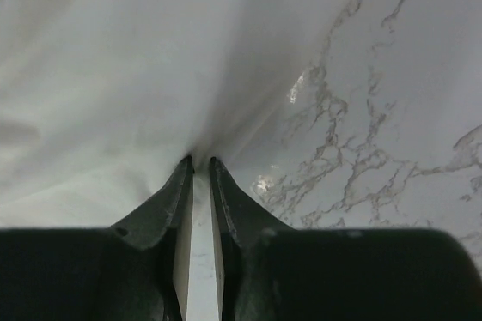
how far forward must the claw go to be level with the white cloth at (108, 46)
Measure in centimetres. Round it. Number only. 3
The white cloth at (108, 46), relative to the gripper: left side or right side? left
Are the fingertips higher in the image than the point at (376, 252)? yes
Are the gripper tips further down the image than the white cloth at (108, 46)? yes
